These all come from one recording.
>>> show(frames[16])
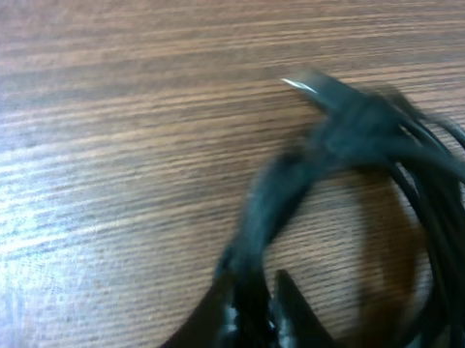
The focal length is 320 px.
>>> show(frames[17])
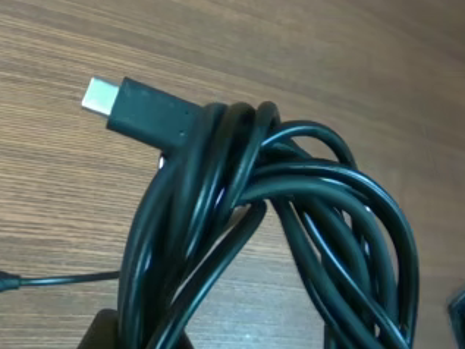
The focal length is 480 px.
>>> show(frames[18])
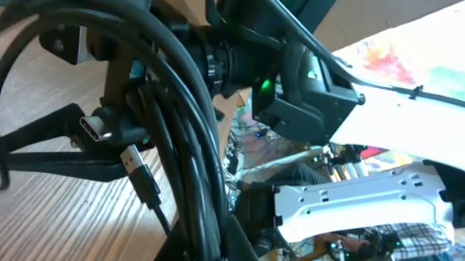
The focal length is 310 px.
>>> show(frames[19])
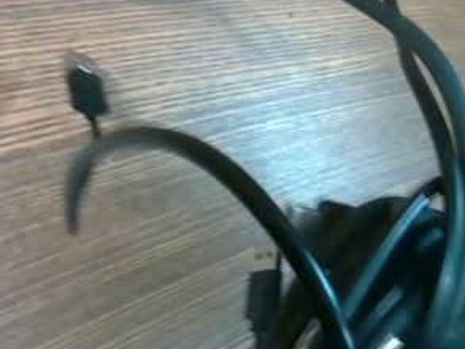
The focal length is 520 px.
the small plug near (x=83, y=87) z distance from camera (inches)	9.6
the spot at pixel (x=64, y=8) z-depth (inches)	9.6
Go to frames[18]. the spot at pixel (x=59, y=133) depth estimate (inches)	8.3
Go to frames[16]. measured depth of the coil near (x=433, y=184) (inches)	4.4
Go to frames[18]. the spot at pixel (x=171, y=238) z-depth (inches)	2.9
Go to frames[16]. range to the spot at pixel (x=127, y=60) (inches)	4.7
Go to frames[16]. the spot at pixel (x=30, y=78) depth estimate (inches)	4.6
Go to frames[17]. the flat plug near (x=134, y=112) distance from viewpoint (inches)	3.6
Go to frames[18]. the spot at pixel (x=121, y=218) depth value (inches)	15.4
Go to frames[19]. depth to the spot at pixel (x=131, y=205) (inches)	9.9
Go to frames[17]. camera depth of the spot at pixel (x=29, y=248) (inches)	11.1
